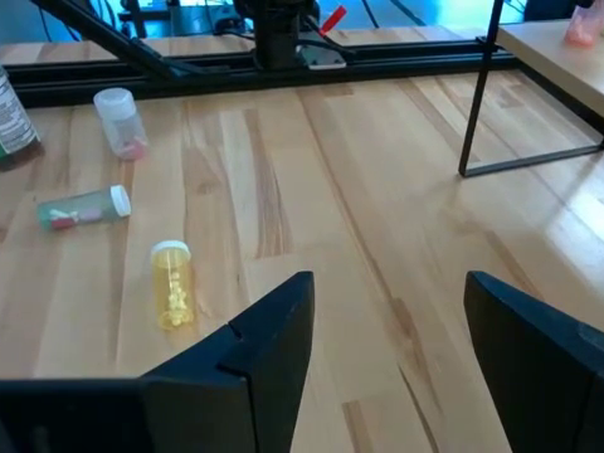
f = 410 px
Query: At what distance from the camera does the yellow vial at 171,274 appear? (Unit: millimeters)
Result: Around 298 mm.
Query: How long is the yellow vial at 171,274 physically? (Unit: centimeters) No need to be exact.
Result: I'd put the yellow vial at 171,274 at 6 cm.
